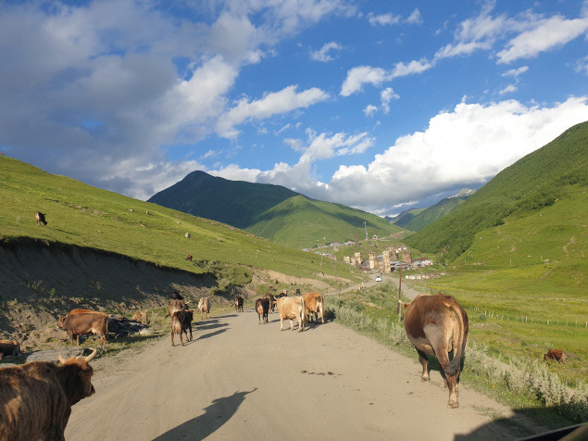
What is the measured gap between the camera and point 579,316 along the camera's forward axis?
136 feet

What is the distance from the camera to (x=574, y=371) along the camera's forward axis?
1653 centimetres

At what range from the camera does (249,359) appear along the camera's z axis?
13.7 m

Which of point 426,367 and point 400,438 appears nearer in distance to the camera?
point 400,438

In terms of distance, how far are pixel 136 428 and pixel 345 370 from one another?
7.07 m

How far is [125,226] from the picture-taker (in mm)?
59594

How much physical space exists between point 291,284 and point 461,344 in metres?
53.7

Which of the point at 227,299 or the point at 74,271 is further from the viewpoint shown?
the point at 227,299

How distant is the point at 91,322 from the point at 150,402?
8.93 metres

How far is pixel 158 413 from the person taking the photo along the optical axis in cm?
857

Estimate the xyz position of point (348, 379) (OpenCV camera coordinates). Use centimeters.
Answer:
(190, 551, 1055)

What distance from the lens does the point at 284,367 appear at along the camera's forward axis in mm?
12219

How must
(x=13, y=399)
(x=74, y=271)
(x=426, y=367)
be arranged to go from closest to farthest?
(x=13, y=399) → (x=426, y=367) → (x=74, y=271)

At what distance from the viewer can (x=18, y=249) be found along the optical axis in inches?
936

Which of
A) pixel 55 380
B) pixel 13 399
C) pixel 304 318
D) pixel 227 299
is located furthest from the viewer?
pixel 227 299

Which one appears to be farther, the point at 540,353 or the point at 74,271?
the point at 74,271

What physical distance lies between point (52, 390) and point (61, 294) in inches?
839

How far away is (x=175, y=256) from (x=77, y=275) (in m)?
21.3

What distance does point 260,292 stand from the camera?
52312mm

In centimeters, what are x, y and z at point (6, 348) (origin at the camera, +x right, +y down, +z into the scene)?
(-1249, 556, 1319)

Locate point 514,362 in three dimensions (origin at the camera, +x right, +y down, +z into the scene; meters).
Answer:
(10.72, 6.92, 14.80)

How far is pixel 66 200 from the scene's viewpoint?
6944cm

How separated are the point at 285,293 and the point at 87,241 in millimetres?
24127
